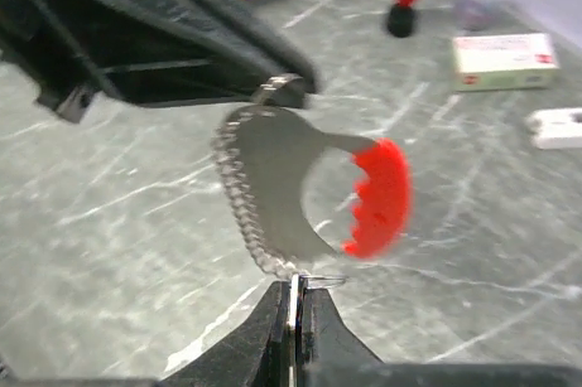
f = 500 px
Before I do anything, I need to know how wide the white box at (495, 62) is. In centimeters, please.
6.1 cm
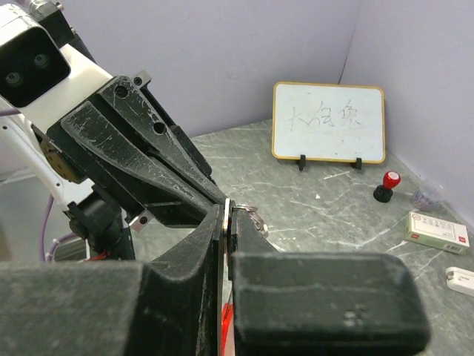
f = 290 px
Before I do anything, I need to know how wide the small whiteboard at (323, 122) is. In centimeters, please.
21.0 cm
